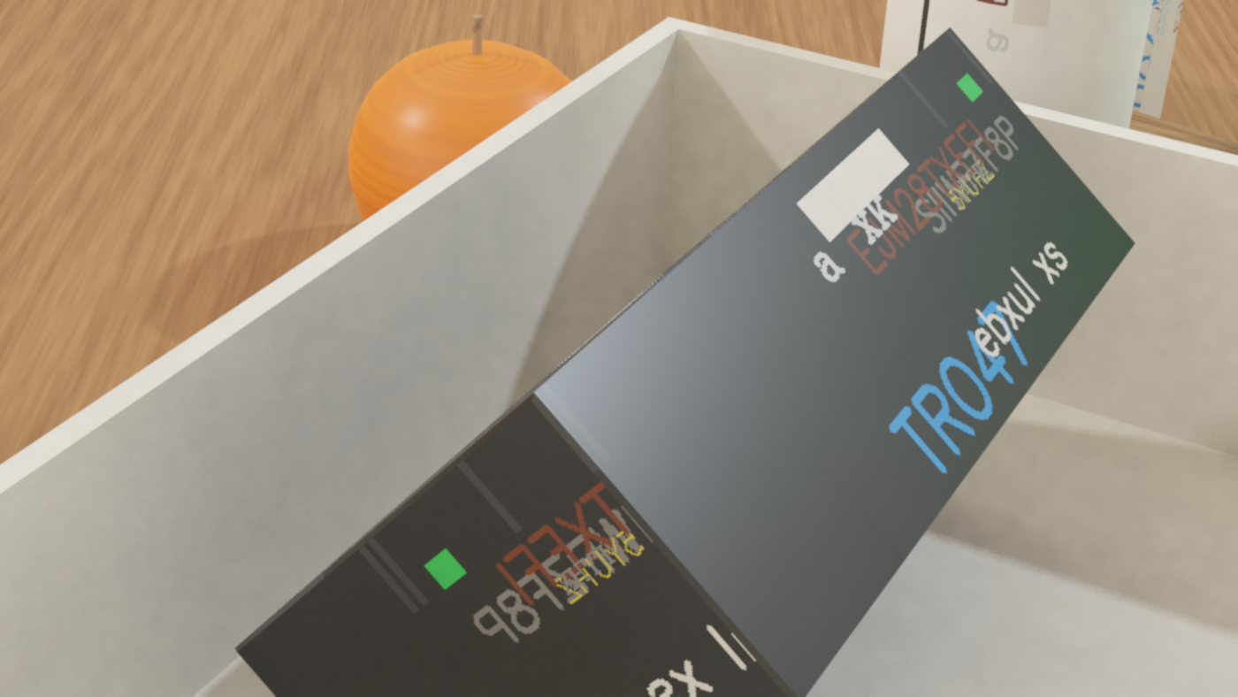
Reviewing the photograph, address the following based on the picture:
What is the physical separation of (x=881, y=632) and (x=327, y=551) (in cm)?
11.5

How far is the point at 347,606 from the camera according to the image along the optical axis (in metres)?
0.334

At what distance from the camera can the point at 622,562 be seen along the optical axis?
0.301 meters

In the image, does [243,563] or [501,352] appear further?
[501,352]

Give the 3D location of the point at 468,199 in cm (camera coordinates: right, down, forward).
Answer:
(-3.2, -3.2, 44.0)

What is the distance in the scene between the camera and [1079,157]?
476 millimetres

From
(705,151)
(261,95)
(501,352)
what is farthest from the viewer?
(261,95)

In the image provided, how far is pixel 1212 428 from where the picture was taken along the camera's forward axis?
1.605ft

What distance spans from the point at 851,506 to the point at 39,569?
0.441 feet

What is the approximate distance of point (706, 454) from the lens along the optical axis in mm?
312

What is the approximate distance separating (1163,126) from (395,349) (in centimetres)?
26.9

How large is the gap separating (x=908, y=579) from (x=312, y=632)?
0.494ft

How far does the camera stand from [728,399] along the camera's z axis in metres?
0.321

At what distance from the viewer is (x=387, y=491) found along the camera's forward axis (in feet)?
1.460

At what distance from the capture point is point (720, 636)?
298 mm

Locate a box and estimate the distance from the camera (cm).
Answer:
(734, 430), 31.8 cm

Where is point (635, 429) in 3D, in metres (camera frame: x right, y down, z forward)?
(0.002, 0.012, 0.305)

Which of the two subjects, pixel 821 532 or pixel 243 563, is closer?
pixel 821 532
